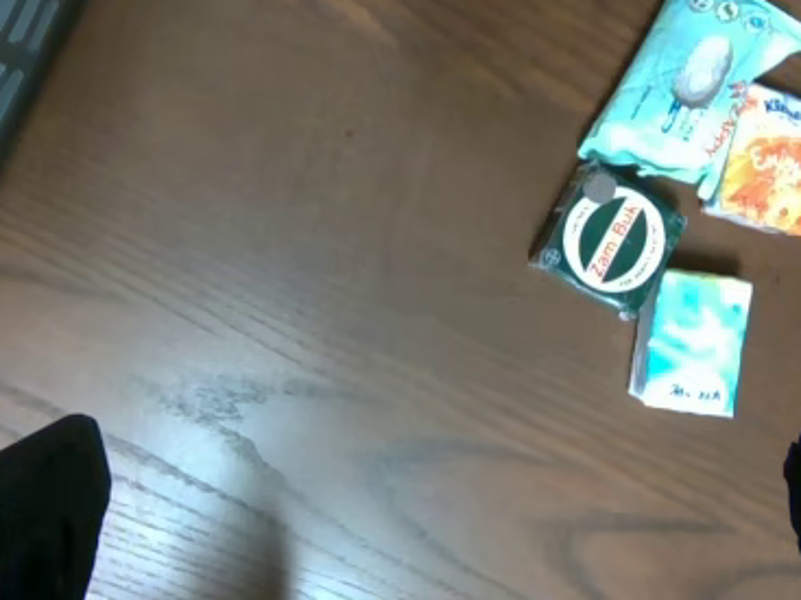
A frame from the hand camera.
**narrower than 10 cm, the green packet @ column 607, row 238?**
Yes

